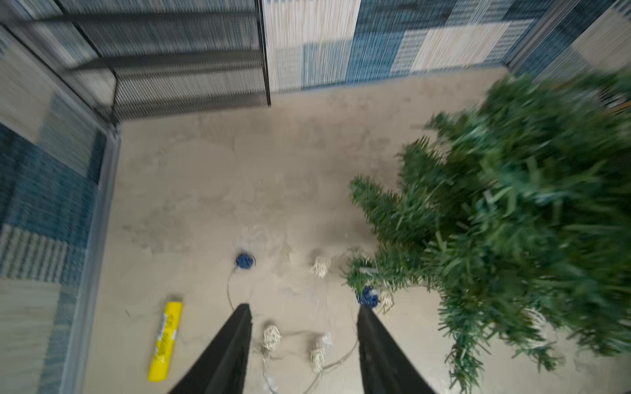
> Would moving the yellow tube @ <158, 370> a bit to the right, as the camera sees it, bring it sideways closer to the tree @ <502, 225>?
yes
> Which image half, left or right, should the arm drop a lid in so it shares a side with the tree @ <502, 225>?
right
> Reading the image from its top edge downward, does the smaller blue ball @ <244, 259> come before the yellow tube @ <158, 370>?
yes
